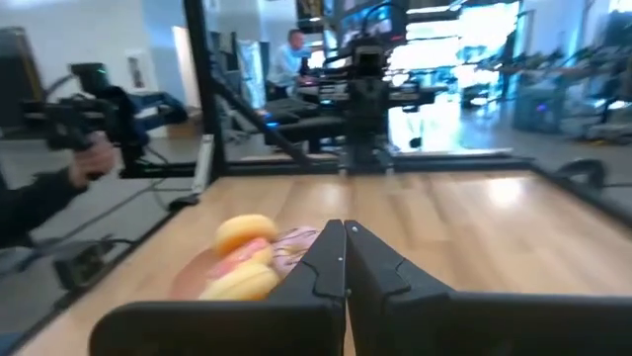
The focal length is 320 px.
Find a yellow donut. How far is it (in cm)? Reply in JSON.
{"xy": [244, 227], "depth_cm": 38.5}
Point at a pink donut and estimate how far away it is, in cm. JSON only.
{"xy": [294, 241], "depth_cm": 38.9}
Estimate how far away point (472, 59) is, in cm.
427.1
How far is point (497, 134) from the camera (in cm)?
388.6
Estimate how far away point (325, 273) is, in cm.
6.9
